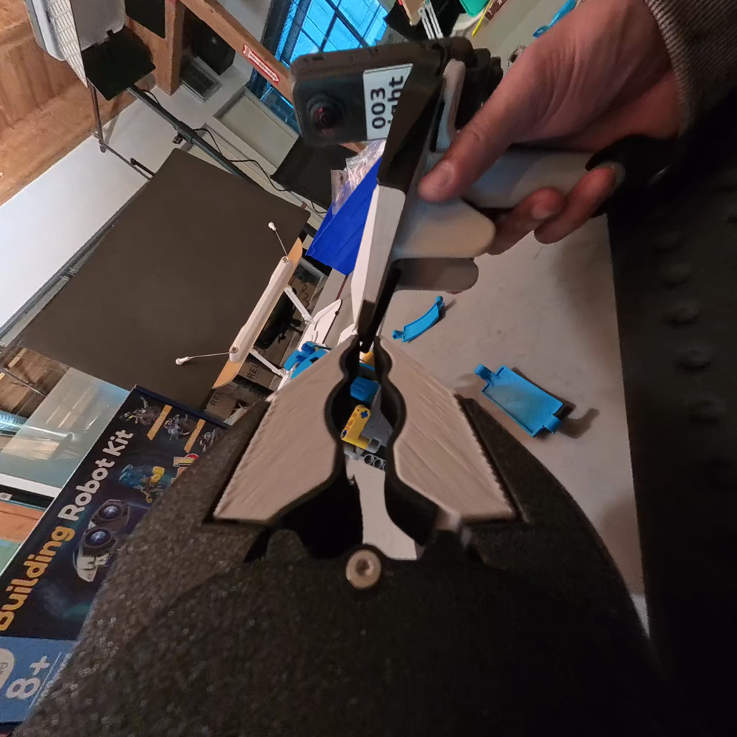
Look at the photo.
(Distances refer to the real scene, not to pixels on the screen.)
Input: I want to know how far the spot at pixel (707, 214) is from the spot at pixel (456, 217). Use a full sentence.
Output: The direct distance between the spot at pixel (707, 214) and the spot at pixel (456, 217) works out to 0.110 m.
Input: How far do you reckon the spot at pixel (131, 477) is from the spot at pixel (614, 195)? Use a full sentence.
Output: The segment joining the spot at pixel (131, 477) and the spot at pixel (614, 195) has a length of 0.528 m.
Input: Find the depth of the spot at pixel (86, 143). Use a full sentence.
Output: From the lens, the spot at pixel (86, 143) is about 3.459 m away.
